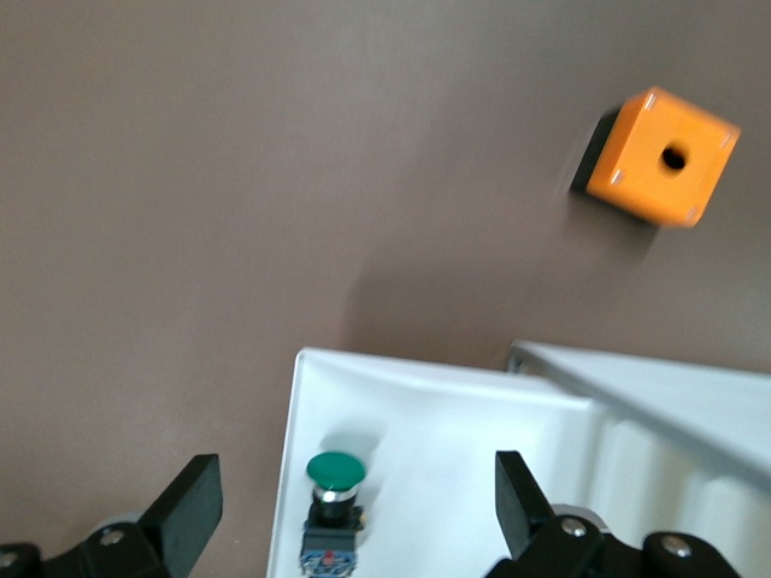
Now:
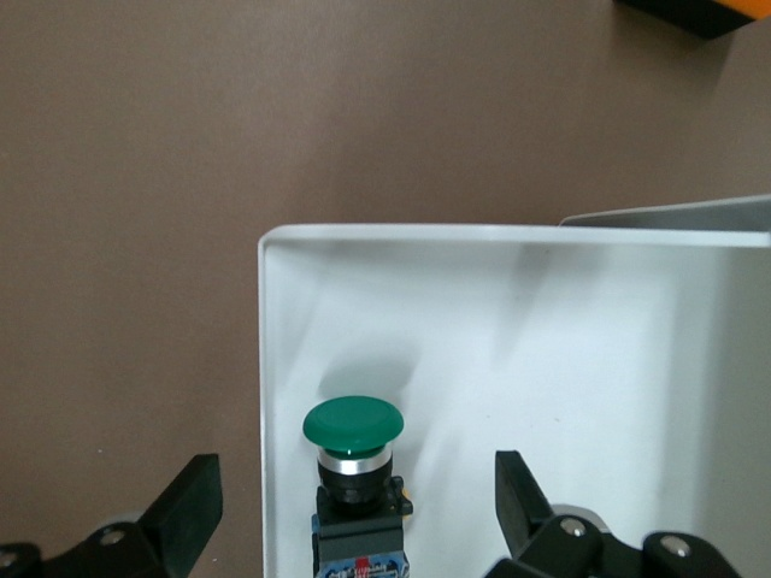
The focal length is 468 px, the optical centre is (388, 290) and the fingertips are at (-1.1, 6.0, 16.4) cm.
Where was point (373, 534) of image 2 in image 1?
[338, 538]
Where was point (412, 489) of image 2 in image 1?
[370, 515]
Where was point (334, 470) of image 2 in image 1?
[320, 496]
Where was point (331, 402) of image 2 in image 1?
[325, 454]
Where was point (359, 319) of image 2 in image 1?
[351, 406]
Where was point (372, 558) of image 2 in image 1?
[336, 552]
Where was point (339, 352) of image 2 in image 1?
[335, 423]
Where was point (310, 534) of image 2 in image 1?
[301, 532]
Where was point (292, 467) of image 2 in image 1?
[296, 490]
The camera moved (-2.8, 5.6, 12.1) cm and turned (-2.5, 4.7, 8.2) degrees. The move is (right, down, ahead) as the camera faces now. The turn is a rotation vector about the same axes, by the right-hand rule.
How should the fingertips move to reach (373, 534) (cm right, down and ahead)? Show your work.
Same point in image 1: (338, 538)
Lens distortion: small
Without the rotation = (338, 538) rotated by (2.5, -4.7, -8.2) degrees = (335, 522)
Shift in x = 335 - 373 = -38 px
Pixels from centre = 335 - 388 = -53 px
Depth = (focal length * move right - pixels from centre * move ahead) / shift = (468 * (-2.8) - (-53) * 12.1) / (-38) = (-1310.4 - (-641.3)) / (-38) = -669.1 / (-38) = 17.6 cm
Right of the camera = (x - centre x) * depth / focal length = (373 - 388) * 17.6 / 468 = -0.6 cm
Down from the camera = (y - centre y) * depth / focal length = (534 - 290) * 17.6 / 468 = 9.2 cm
From the fingertips = (right, down, depth) - fingertips = (-0.6, 9.2, 17.6) - (-1.1, 6.0, 16.4) = (0.5, 3.2, 1.2) cm
Between the fingers? no
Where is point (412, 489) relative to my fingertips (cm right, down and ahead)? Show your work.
Same point in image 1: (370, 515)
Lens distortion: small
Without the rotation = (370, 515) rotated by (2.5, -4.7, -8.2) degrees = (363, 494)
Shift in x = 363 - 412 = -49 px
Pixels from centre = 363 - 388 = -25 px
Depth = (focal length * move right - pixels from centre * move ahead) / shift = (468 * (-2.8) - (-25) * 12.1) / (-49) = (-1310.4 - (-302.5)) / (-49) = -1007.9 / (-49) = 20.6 cm
Right of the camera = (x - centre x) * depth / focal length = (412 - 388) * 20.6 / 468 = 1.1 cm
Down from the camera = (y - centre y) * depth / focal length = (489 - 290) * 20.6 / 468 = 8.8 cm
From the fingertips = (right, down, depth) - fingertips = (1.1, 8.8, 20.6) - (-1.1, 6.0, 16.4) = (2.2, 2.8, 4.2) cm
Between the fingers? no
